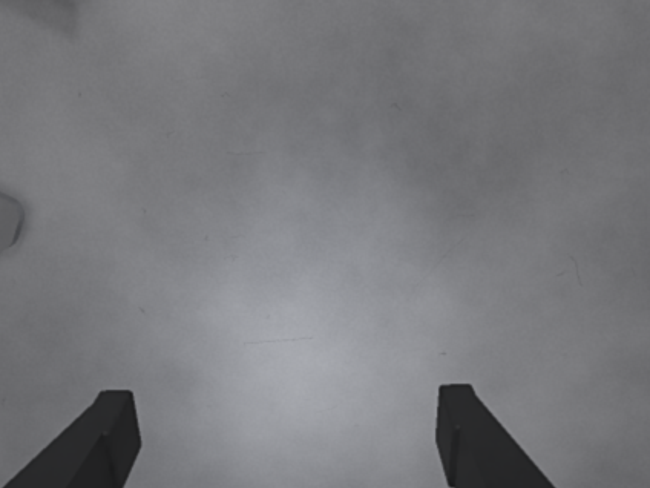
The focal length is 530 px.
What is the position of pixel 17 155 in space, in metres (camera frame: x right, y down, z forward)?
(-0.100, -0.029, 0.174)

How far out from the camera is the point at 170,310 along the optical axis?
0.627 feet

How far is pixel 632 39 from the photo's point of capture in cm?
15.7

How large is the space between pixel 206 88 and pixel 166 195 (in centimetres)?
3.8

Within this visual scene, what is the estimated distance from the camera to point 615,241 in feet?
0.586

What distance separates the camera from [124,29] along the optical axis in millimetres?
160

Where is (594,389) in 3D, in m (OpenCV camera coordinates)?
(0.099, 0.053, 0.197)

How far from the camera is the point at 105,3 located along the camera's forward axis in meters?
0.158

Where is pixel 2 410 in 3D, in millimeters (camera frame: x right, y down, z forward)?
(-124, 64, 207)

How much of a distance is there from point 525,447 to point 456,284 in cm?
7.5

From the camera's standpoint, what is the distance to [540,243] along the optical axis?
0.179 meters

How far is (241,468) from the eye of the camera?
213 millimetres

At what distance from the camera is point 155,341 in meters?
0.195

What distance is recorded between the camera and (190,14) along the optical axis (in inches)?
6.23

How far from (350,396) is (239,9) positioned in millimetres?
139
